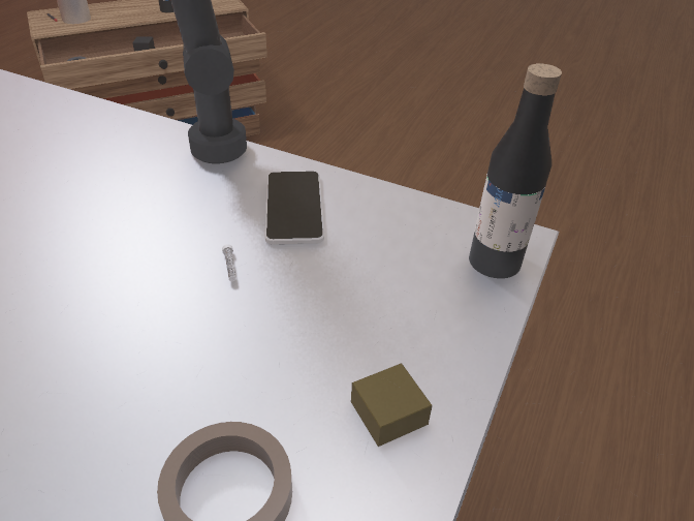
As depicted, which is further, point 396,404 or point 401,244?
point 401,244

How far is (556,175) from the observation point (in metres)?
2.12

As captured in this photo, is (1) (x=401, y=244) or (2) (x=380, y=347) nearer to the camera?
(2) (x=380, y=347)

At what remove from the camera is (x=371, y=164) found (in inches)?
84.02

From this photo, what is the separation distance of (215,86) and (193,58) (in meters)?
0.04

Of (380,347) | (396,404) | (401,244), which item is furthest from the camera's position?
(401,244)

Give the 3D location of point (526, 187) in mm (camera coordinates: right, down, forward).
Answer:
(177, -72, 593)

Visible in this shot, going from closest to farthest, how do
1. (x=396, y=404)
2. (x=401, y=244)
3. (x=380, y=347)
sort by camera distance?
(x=396, y=404) → (x=380, y=347) → (x=401, y=244)

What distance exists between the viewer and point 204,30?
727 millimetres

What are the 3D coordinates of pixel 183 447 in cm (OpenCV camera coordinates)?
(-13.2, 15.1, 47.7)

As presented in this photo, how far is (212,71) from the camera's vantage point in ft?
2.46

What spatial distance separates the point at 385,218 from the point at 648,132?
2022 mm

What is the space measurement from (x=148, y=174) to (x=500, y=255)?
48.2cm

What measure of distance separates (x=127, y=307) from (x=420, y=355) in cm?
31.0

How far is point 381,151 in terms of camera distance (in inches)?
86.81

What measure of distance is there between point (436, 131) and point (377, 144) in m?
0.26

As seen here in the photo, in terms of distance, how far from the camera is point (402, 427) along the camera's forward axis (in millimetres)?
507

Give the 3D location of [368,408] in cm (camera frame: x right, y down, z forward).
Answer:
(1.8, 12.6, 50.4)

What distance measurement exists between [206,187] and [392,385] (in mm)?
409

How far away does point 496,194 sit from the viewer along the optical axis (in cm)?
61.1

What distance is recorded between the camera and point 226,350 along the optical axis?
22.95 inches

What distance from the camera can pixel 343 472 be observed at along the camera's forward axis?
491 mm
